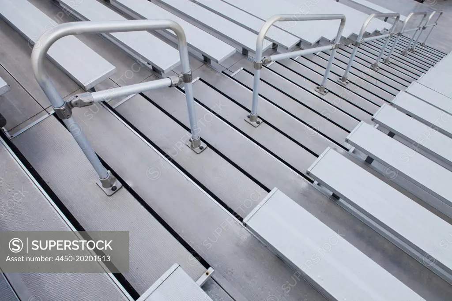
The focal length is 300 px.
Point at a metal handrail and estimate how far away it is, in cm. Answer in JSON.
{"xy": [108, 94], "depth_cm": 110.3}
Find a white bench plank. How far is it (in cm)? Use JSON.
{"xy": [322, 253], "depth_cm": 135.3}
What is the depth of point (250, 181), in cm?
169.2
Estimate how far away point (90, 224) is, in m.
1.45
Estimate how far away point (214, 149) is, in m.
1.82
